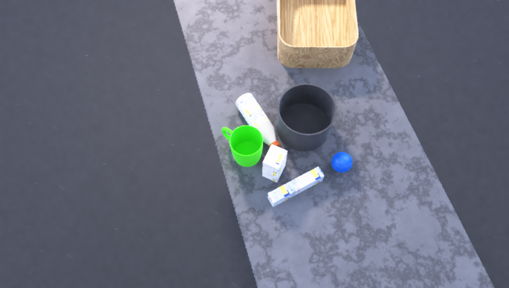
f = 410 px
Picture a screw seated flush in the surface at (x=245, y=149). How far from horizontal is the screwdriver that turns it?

90°.

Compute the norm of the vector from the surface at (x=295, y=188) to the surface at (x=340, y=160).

0.142 metres.

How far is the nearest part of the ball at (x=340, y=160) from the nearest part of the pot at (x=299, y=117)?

0.050 metres.

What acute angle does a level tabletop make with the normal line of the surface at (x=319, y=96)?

0°.

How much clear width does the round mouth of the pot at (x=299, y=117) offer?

0.150 metres.

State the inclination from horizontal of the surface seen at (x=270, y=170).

90°.

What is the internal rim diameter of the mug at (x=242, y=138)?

0.085 metres.

